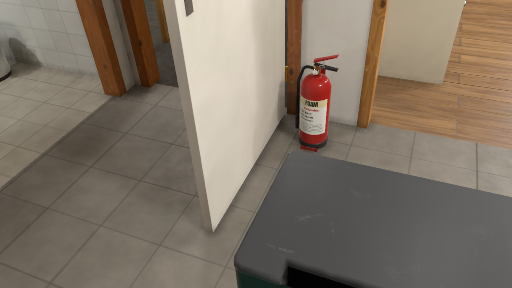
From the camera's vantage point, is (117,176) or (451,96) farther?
(451,96)

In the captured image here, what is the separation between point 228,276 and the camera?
1566 millimetres

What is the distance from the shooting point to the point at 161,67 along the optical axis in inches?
114.54

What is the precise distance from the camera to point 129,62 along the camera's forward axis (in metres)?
2.640

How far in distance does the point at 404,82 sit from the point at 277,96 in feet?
3.095

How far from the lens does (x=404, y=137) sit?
7.150ft

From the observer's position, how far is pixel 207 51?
1.350 metres

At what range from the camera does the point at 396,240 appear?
218 millimetres

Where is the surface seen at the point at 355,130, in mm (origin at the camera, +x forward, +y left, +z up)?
(2245, -542, 74)

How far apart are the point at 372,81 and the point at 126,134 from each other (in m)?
1.355

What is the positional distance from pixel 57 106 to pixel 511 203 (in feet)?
8.924

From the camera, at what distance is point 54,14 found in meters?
2.636

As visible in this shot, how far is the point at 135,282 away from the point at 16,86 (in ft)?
6.284

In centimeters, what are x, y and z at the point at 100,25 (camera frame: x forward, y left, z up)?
(232.3, 87.7, 66.8)

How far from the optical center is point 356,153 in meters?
2.094

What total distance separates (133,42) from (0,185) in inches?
42.63

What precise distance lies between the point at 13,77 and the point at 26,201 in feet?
4.463

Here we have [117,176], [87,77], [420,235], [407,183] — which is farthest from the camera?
[87,77]

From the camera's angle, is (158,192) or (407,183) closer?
(407,183)

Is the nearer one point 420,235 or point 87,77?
point 420,235

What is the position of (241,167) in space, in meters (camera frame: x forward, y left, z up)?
(1.886, 0.066, -0.108)

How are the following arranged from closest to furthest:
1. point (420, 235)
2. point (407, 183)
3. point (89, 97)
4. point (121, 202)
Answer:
point (420, 235) → point (407, 183) → point (121, 202) → point (89, 97)

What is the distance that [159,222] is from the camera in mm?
1791
